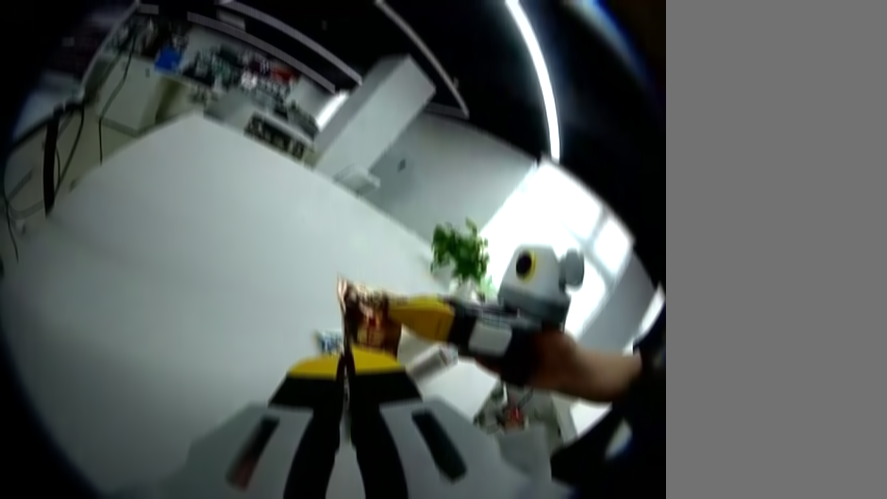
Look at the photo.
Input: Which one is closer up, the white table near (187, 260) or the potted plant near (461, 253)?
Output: white table
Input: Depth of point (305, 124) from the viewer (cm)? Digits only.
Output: 356
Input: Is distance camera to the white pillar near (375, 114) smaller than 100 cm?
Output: No.
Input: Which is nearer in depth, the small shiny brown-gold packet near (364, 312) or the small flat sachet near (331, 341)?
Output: small shiny brown-gold packet
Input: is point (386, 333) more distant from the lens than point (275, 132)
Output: No.
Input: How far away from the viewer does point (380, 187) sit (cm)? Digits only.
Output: 361
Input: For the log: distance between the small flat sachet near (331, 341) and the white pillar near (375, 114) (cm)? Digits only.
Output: 297
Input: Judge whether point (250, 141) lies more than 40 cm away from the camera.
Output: Yes.
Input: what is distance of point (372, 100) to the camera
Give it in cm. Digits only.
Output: 235
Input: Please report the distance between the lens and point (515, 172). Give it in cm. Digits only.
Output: 201
